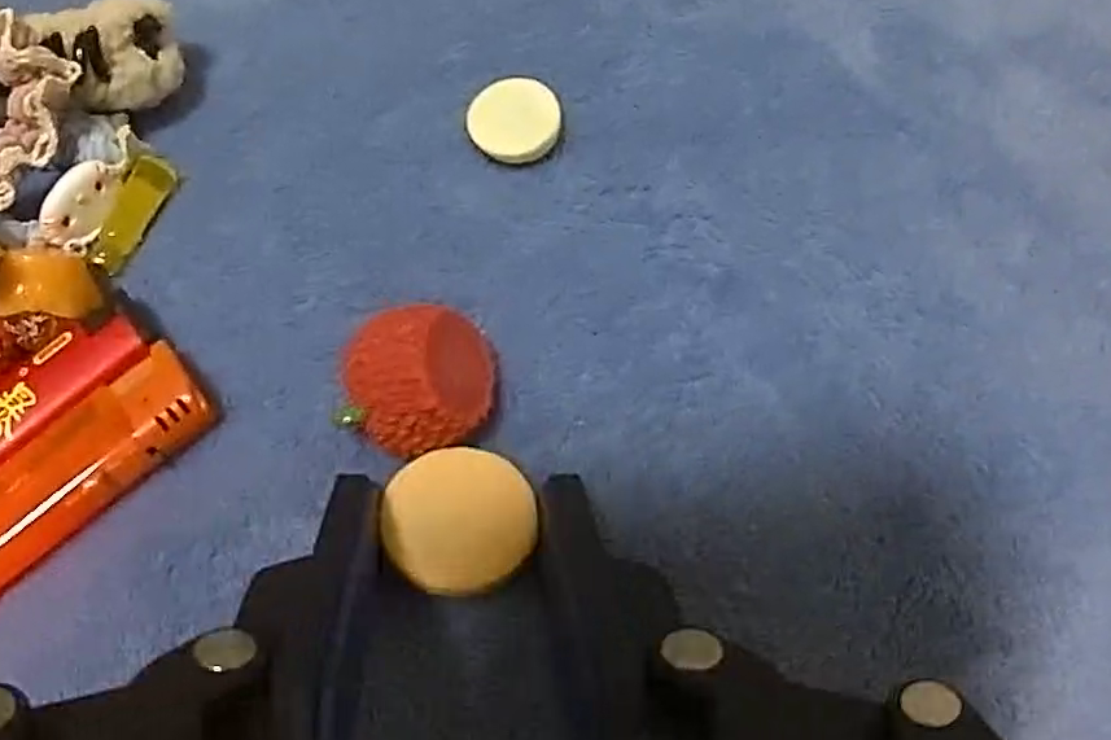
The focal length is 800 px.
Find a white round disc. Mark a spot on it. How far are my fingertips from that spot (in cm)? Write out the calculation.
Where the fingertips would meet: pixel (460, 505), depth ≈ 12.9 cm
White round disc: pixel (514, 123), depth ≈ 15.8 cm
Forward = object depth - fingertip depth = 15.8 - 12.9 = 2.9 cm
Right of the fingertips ≈ 1.1 cm
Down from the fingertips ≈ -6.9 cm
Straight-line distance = √(forward² + right² + down²) = √(2.9² + 1.1² + (-6.9)²) = 7.6 cm
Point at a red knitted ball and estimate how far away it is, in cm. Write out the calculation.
Pixel: (419, 384)
Edge pixels: (345, 401), (497, 354)
Span in the image = √((497 - 345)² + (401 - 354)²) = 159 px
Actual span ≈ 2.6 cm
Distance = focal length · actual span / span in the image = 800 · 2.6 / 159 = 13.1 cm
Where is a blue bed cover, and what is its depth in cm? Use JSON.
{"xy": [921, 236], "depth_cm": 13.6}
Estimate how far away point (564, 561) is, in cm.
9.7
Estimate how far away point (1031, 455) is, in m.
0.107
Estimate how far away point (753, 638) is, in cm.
10.2
